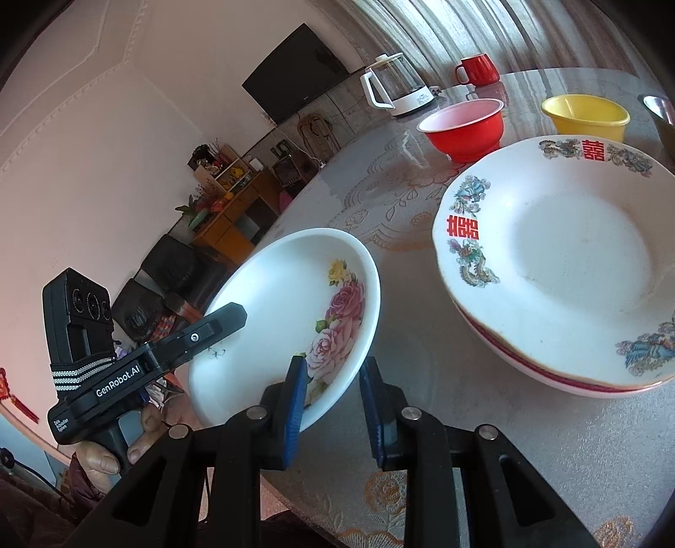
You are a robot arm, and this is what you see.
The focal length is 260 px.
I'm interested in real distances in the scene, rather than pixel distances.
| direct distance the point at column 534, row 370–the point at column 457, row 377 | 55 mm. |
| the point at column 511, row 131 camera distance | 228 mm. |
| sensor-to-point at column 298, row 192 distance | 2614 mm. |
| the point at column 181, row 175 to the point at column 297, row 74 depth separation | 920 mm. |
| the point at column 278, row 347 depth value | 173 mm. |
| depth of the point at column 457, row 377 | 122 mm. |
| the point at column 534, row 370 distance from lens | 70 mm. |
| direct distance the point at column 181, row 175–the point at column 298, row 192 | 1485 mm. |
